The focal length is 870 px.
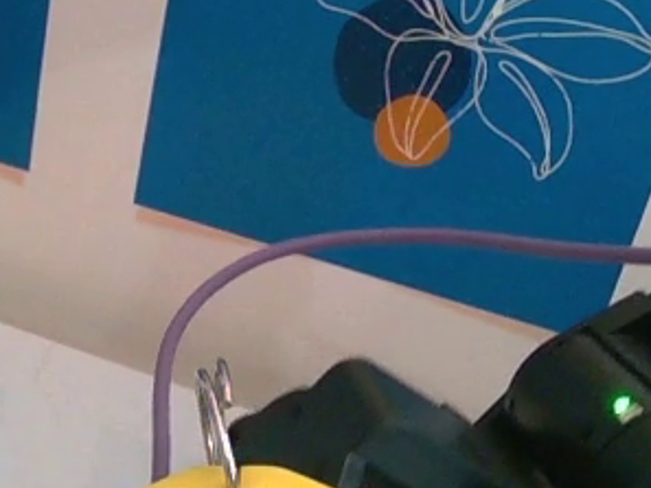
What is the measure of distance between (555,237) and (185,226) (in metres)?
0.320

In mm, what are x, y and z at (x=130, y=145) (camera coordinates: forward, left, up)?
(771, 179, 90)

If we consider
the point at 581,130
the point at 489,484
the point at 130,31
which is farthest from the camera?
the point at 130,31

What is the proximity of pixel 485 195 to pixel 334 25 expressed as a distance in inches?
7.32

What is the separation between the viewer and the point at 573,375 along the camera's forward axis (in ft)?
0.994

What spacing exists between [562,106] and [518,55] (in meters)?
0.052

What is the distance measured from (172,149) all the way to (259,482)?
27.41 inches

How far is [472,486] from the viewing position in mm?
264

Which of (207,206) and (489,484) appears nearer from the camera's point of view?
(489,484)

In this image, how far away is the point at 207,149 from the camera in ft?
2.484

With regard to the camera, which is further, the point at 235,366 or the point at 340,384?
the point at 235,366

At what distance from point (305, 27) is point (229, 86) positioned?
0.084 meters

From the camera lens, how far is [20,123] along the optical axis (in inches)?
30.94

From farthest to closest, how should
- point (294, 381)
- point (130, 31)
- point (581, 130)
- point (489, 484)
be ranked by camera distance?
1. point (294, 381)
2. point (130, 31)
3. point (581, 130)
4. point (489, 484)

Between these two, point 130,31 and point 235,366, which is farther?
point 235,366

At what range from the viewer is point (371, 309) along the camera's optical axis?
30.48 inches

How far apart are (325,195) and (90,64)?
242 mm

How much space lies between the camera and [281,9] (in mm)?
704

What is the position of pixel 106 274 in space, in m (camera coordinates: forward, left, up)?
(0.819, 0.212, -0.030)

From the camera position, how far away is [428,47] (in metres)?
0.692

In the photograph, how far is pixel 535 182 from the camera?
0.711 metres

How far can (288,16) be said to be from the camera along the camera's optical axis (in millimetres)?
705

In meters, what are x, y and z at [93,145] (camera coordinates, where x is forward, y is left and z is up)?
(0.779, 0.216, 0.091)
